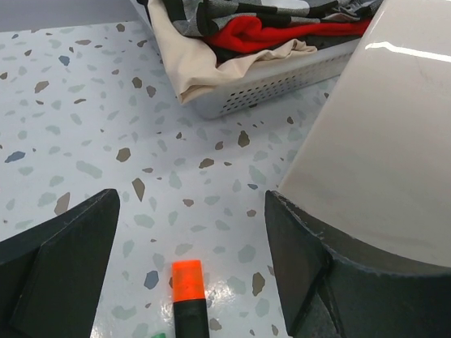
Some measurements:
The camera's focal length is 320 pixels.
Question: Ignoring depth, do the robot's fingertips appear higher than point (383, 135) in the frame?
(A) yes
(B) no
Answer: (B)

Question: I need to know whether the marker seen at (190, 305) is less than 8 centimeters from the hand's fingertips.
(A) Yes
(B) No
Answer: (B)

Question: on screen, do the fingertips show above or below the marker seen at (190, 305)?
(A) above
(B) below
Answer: (A)

